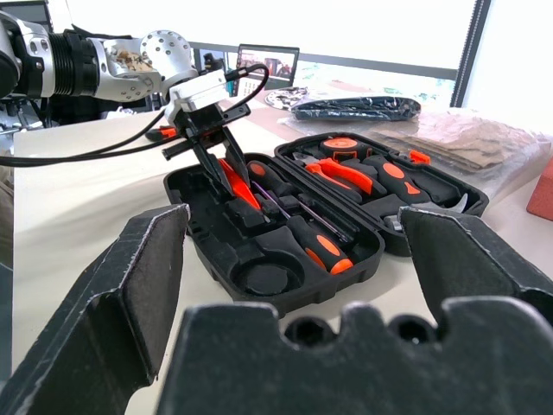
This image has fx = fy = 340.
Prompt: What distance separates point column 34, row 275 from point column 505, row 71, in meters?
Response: Roughly 0.972 meters

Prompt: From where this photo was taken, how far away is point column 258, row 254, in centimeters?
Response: Roughly 29.2 centimeters

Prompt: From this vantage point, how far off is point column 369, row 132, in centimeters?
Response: Roughly 55.9 centimeters

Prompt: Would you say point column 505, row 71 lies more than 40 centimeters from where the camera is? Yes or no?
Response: Yes

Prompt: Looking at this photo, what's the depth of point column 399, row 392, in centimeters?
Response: Roughly 4.1 centimeters

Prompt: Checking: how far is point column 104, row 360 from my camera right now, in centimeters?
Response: Roughly 6.1 centimeters

